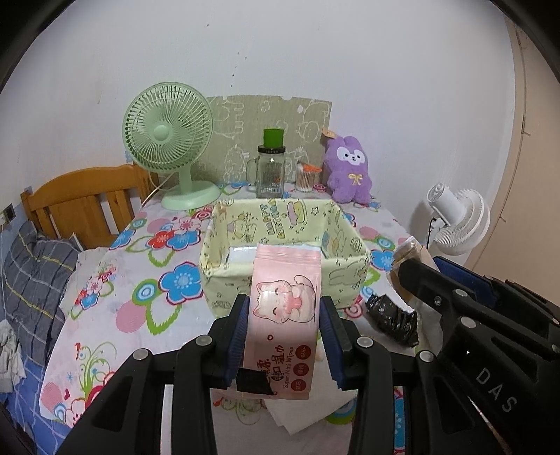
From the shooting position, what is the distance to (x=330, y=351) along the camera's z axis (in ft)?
0.273

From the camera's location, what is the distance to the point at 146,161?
38.9 cm

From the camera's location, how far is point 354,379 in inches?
2.52

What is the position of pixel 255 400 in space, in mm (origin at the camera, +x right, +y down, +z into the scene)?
(-28, 165, 185)

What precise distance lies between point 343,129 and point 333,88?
14.1 centimetres

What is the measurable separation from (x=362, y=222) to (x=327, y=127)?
32.8cm

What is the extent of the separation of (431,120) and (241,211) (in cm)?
79.6

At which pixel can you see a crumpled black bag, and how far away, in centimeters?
[393, 320], 24.5 centimeters

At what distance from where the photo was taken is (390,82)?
19.52 inches

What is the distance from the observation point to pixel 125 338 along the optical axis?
0.715 feet

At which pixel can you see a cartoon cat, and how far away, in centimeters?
(284, 316), 11.3 centimeters

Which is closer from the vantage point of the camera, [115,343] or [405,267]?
[405,267]

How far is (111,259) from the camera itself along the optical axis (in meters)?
0.339

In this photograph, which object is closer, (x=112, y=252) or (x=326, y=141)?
(x=112, y=252)

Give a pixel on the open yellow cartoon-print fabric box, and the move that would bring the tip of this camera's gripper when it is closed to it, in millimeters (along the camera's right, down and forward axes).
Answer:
(224, 276), offset (-58, -3, 81)

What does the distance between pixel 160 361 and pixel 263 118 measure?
0.653 metres

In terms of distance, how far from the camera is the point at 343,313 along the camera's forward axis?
0.286m

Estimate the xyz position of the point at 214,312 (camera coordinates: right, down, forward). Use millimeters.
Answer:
(-88, 87, 259)

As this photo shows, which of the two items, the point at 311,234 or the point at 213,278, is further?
the point at 311,234

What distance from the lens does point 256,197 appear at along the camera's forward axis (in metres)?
0.587
